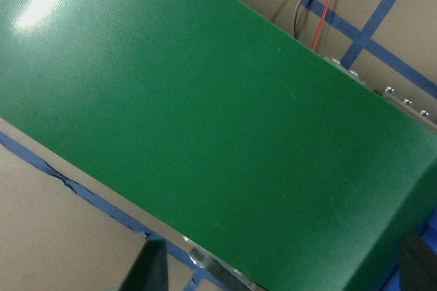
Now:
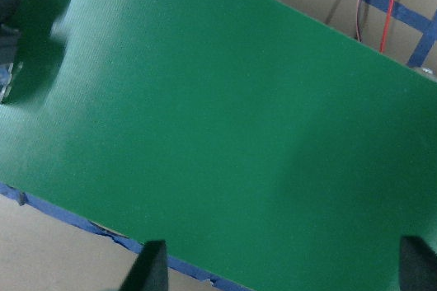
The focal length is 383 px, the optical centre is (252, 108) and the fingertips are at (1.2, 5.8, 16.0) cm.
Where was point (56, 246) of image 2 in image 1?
[12, 181]
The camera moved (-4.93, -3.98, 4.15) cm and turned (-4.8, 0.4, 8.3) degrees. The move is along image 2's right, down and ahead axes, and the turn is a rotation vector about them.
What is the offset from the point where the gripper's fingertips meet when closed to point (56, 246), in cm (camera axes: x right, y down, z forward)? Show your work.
In image 1: (12, 181)
Lens distortion: small
Without the rotation = (12, 181) rotated by (4.8, -0.4, -8.3) degrees = (23, 182)
Disparity in y = 182 - 246 = -64 px
Pixels from centre = 182 - 108 = 74 px
Depth = (focal length * move down - pixels from centre * move ahead) / disparity = (383 * (-3.98) - 74 * 4.15) / (-64) = (-1524.34 - 307.1) / (-64) = -1831.44 / (-64) = 28.6 cm
Right of the camera = (x - centre x) * depth / focal length = (56 - 252) * 28.6 / 383 = -14.6 cm
Down from the camera = (y - centre y) * depth / focal length = (246 - 108) * 28.6 / 383 = 10.3 cm
Offset = (right, down, depth) - fingertips = (-14.6, 10.3, 28.6) - (1.2, 5.8, 16.0) = (-15.8, 4.5, 12.6) cm
Is that point where the fingertips would close? no
